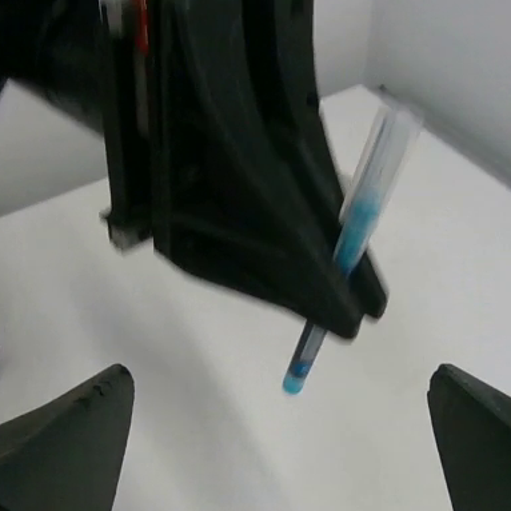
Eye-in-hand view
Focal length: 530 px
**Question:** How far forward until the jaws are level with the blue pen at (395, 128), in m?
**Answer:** 0.05 m forward.

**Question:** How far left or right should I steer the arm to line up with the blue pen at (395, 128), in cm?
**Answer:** Roughly 3 cm right for the blue pen at (395, 128).

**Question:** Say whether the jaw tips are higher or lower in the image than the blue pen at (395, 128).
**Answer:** In the image, the jaw tips appear lower than the blue pen at (395, 128).

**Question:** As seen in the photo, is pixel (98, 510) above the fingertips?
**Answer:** No.

